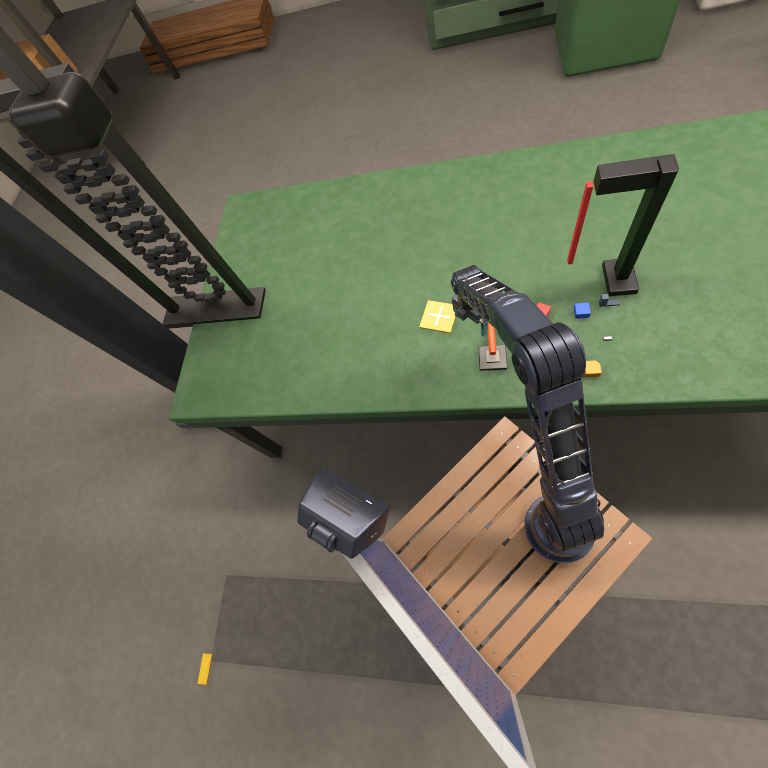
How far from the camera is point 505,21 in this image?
11.800 feet

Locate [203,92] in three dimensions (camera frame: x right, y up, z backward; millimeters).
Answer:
(-1892, 3055, -4464)

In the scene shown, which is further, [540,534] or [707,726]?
[707,726]

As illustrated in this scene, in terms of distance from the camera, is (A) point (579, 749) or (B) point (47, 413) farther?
(B) point (47, 413)

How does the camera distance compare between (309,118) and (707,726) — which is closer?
(707,726)

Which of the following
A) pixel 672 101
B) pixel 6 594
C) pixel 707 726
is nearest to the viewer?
pixel 707 726

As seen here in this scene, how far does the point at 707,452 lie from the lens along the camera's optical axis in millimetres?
2069

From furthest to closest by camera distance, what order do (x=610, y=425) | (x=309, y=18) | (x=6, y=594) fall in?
(x=309, y=18), (x=6, y=594), (x=610, y=425)

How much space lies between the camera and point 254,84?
431.1 cm

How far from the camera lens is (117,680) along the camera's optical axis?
223.4 cm

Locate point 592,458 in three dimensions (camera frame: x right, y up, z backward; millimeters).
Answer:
(1063, -380, -2172)

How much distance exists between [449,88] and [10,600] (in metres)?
4.844

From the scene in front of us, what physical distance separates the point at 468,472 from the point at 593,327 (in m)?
0.705

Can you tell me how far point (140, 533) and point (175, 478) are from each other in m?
0.361

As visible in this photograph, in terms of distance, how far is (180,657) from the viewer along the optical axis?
2213mm

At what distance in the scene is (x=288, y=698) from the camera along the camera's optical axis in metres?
2.030

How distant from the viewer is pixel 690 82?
3058 millimetres

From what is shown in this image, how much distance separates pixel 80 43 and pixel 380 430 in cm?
455.4

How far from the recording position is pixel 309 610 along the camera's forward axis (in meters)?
2.162

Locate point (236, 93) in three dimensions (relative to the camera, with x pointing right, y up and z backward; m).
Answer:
(-1.495, 2.943, -4.316)

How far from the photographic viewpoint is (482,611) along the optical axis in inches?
49.99

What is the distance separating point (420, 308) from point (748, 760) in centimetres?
213.5

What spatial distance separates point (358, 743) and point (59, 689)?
166.8 cm
